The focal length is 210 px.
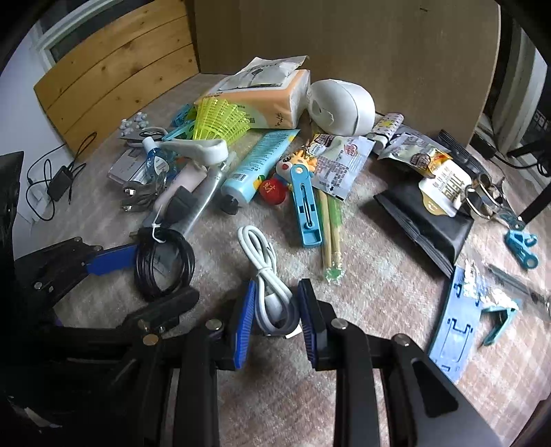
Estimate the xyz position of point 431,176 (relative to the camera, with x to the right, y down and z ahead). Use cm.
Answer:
(11.8, -4.0, 12.6)

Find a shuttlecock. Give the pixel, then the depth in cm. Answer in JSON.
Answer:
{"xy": [220, 120], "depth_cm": 17.2}

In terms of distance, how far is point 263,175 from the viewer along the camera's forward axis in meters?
0.161

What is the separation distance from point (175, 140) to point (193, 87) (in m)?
0.278

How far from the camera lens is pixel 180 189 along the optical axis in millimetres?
148

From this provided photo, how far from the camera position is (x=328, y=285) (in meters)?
0.126

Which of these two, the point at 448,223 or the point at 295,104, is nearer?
the point at 448,223

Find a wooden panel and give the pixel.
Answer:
[114, 79]

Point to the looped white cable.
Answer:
(267, 271)

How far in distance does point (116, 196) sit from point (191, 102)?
205mm

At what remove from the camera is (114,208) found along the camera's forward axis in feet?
0.648

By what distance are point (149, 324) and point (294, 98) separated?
0.205 m

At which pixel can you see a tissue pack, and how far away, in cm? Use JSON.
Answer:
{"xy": [261, 100], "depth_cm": 16.9}

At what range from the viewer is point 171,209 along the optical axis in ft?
0.481

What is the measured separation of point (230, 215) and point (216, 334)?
0.105 meters

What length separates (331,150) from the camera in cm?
15.8

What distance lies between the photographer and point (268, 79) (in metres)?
0.168

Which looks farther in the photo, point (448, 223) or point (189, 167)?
point (189, 167)

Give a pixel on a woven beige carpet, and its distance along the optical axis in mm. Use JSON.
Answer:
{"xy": [378, 275], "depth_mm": 123}

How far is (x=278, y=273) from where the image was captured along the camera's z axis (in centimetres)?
13.5

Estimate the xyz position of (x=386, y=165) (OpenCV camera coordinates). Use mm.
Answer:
(99, -56, 165)

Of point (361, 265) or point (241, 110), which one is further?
point (241, 110)
